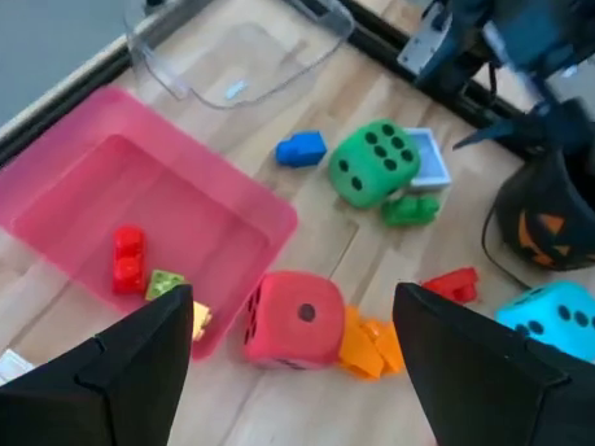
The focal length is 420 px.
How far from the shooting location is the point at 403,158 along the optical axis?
506 millimetres

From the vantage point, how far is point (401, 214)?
539 millimetres

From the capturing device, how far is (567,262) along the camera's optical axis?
0.551m

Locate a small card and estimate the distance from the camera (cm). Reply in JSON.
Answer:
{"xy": [4, 370], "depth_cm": 33.6}

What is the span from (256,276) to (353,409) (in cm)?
17.1

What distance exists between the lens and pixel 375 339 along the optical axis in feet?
1.488

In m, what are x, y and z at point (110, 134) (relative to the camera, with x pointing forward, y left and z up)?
(0.476, 0.220, 0.105)

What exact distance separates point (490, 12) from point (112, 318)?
458mm

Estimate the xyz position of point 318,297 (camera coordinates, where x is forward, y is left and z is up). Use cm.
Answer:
(39.5, -1.8, -7.0)

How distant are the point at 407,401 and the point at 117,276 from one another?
333 millimetres

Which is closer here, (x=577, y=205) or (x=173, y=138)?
(x=173, y=138)

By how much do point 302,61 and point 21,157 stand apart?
415 mm

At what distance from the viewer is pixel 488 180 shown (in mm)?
649

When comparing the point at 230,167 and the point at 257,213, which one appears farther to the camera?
the point at 257,213

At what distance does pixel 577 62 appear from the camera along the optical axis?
34.0 centimetres

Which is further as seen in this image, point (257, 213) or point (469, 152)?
point (469, 152)

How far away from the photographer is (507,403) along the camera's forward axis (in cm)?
6.8

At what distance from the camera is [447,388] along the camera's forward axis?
3.31 inches
